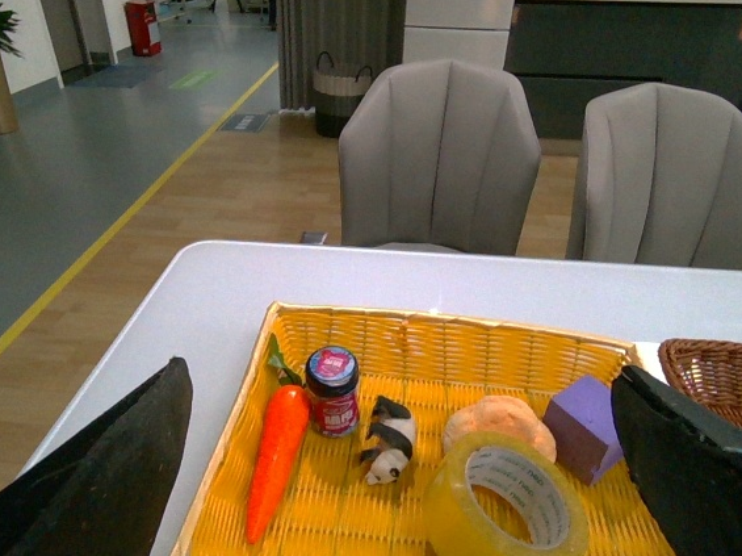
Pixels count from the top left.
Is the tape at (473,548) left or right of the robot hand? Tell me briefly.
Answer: Right, I think.
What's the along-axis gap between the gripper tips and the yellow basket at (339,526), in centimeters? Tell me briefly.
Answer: 18.1 cm or so.
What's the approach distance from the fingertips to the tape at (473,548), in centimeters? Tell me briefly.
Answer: About 12.9 cm.
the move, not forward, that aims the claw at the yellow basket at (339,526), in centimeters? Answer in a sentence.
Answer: Shift it 1.5 cm left and 31.7 cm down.
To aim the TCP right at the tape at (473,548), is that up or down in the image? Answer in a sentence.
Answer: That's a move down.
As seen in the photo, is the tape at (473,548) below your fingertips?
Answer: Yes.
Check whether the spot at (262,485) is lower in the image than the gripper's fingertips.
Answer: Yes.
